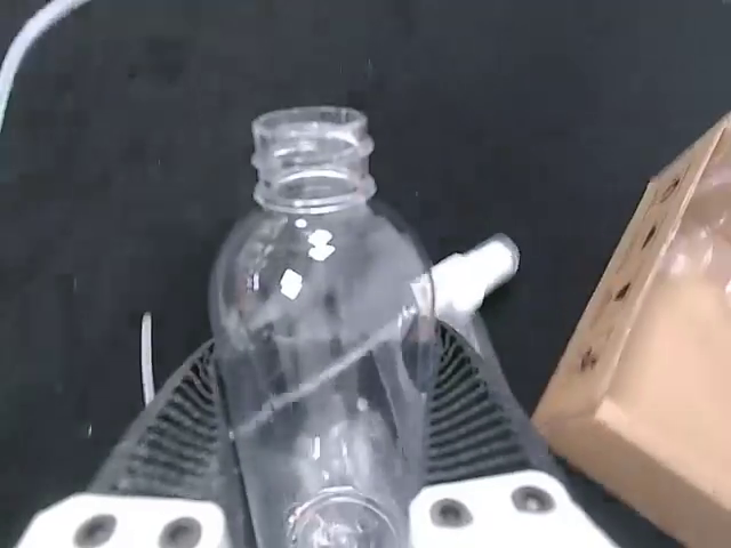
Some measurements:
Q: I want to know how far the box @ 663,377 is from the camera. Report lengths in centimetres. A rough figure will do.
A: 22 centimetres
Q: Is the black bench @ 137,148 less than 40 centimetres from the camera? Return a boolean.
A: true
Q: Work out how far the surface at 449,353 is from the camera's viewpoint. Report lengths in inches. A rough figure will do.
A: 5 inches
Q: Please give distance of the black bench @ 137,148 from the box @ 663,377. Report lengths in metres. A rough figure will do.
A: 0.25 metres
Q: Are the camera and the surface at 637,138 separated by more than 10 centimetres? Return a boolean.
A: true
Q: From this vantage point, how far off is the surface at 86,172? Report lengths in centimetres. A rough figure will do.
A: 23 centimetres
